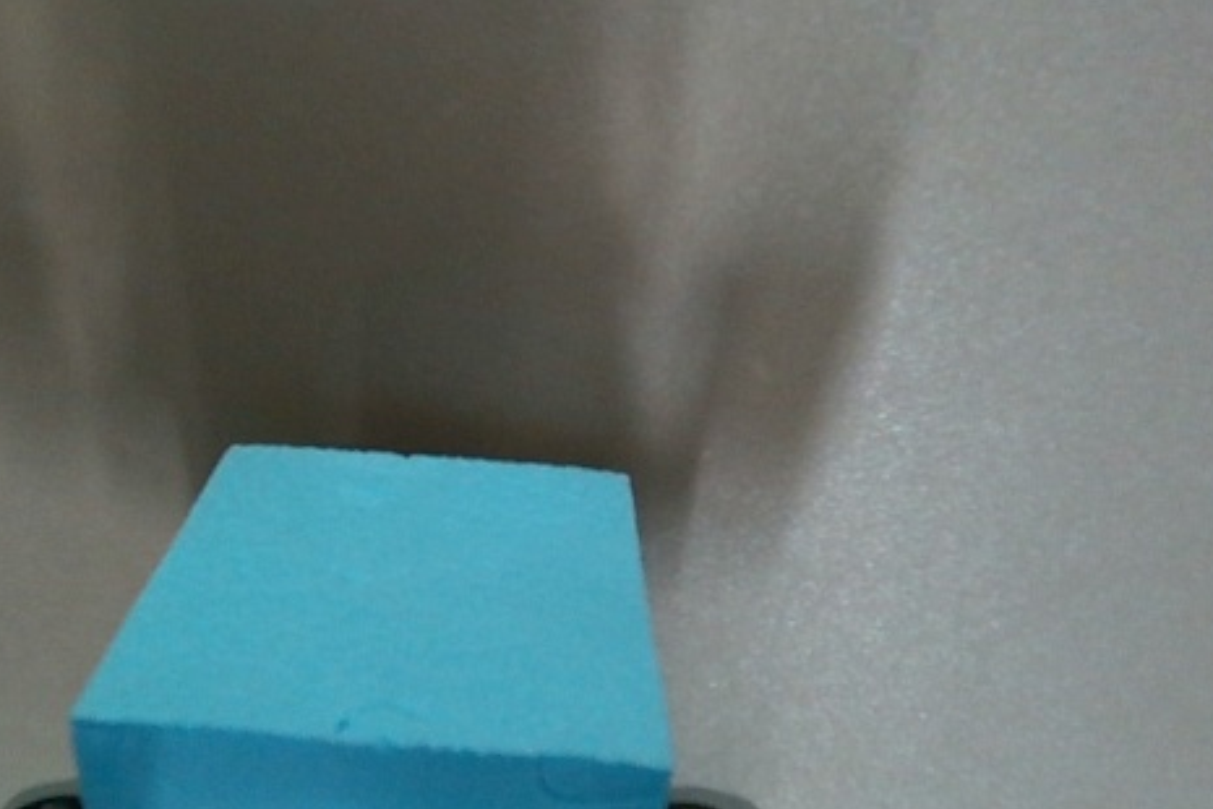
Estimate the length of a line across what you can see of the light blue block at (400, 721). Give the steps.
Real size: about 5.8 cm
Opposite edges: (74, 721), (666, 721)
Size in pixels = 666 - 74 = 592 px
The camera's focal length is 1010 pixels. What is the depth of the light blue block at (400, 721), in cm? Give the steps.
Distance = focal length * real size / size in pixels = 1010 * 5.8 / 592 = 9.9 cm
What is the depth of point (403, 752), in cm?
9.6
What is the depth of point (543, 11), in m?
0.127
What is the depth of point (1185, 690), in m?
0.147
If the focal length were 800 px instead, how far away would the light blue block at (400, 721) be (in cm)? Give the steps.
Distance = focal length * real size / size in pixels = 800 * 5.8 / 592 = 7.8 cm
